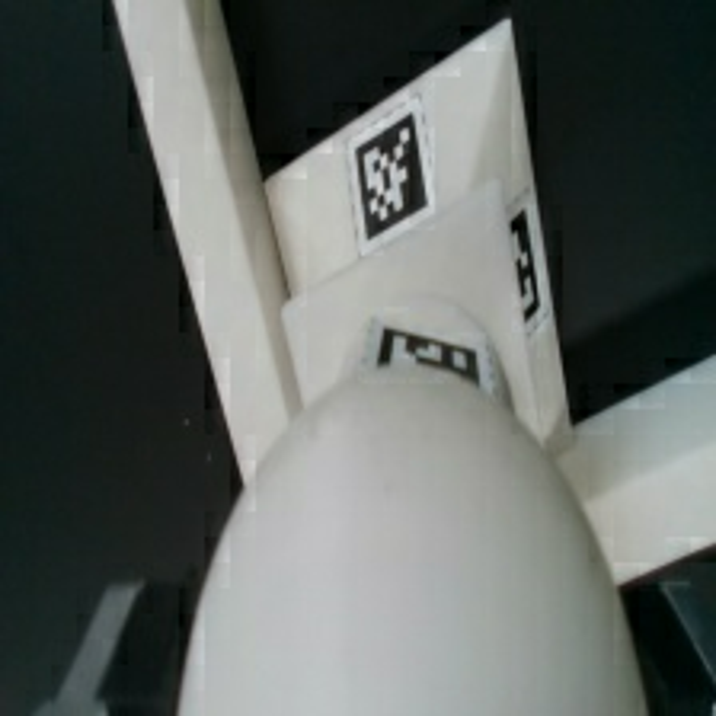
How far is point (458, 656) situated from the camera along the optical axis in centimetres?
6.2

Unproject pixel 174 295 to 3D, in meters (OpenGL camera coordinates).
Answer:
(-0.072, 0.012, -0.193)

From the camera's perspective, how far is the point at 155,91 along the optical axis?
5.85 inches

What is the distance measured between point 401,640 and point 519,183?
12.0 cm

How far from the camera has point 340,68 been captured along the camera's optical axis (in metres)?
0.172

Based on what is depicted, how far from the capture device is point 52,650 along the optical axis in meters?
0.230

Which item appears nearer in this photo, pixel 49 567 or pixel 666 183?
pixel 666 183

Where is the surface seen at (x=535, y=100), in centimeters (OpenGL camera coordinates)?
(5.7, 4.7, -16.9)

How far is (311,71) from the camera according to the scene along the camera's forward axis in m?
0.173

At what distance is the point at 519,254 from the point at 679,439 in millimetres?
60

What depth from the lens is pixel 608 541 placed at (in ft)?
0.534

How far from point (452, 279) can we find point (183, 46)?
0.088 meters

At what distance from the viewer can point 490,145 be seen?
15.6cm

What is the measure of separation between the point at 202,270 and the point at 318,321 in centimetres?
5.3

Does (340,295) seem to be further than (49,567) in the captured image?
No

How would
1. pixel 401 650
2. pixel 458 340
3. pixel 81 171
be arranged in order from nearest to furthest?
pixel 401 650
pixel 458 340
pixel 81 171

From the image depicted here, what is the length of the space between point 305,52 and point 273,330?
0.055 meters

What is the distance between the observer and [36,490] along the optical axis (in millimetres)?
215

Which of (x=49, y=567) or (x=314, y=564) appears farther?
(x=49, y=567)

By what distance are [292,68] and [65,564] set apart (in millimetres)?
157

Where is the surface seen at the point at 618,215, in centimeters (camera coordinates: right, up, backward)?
(8.7, 2.6, -17.3)

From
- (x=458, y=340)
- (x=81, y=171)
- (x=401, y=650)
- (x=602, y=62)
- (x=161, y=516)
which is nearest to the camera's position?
(x=401, y=650)

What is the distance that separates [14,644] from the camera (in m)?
0.231
